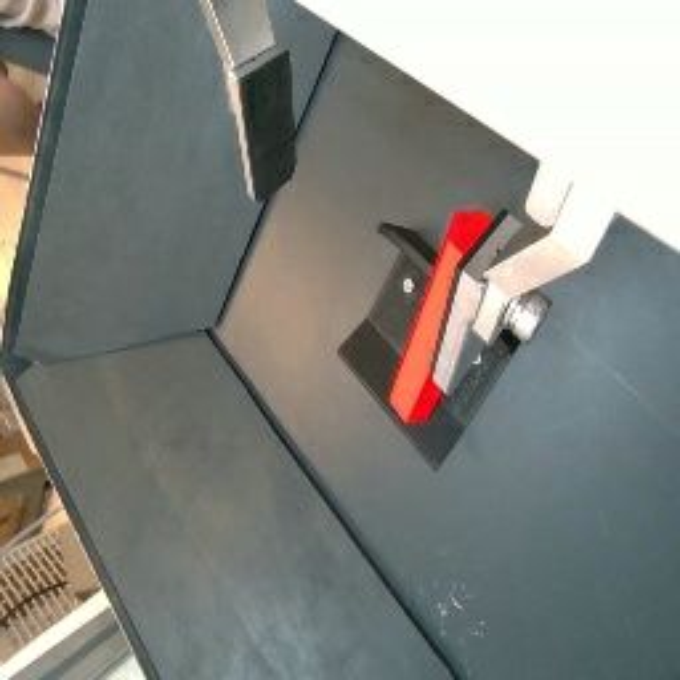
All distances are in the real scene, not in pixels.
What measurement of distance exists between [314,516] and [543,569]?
0.215 meters

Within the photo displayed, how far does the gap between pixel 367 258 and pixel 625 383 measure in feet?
0.737

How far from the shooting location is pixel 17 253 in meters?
0.458

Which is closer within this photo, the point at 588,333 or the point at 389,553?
the point at 588,333

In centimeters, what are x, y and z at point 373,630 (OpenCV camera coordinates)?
(3.9, 21.0, 39.7)

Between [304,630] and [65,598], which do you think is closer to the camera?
[304,630]

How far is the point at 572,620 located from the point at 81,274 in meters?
0.548

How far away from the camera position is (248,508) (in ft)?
1.440

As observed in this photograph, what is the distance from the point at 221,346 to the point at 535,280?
17.88 inches

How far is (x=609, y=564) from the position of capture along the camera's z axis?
321 mm

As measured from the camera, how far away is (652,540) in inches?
12.06

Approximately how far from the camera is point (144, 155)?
419 mm

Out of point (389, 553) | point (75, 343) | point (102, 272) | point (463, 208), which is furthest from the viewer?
point (75, 343)

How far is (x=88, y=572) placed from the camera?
685mm

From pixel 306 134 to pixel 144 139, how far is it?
163 millimetres

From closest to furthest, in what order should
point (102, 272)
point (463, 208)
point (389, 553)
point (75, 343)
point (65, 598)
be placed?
1. point (463, 208)
2. point (389, 553)
3. point (102, 272)
4. point (75, 343)
5. point (65, 598)

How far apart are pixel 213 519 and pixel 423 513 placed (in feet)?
0.710

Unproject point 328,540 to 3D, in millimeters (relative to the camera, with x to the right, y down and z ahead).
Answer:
(-5, 155, 427)

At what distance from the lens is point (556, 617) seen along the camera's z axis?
1.127 ft

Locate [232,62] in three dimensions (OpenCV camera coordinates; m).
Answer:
(-0.033, -0.068, 0.135)

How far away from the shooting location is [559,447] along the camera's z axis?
0.333 meters

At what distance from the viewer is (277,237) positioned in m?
0.455

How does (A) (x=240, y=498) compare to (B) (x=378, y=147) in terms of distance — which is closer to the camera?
(B) (x=378, y=147)
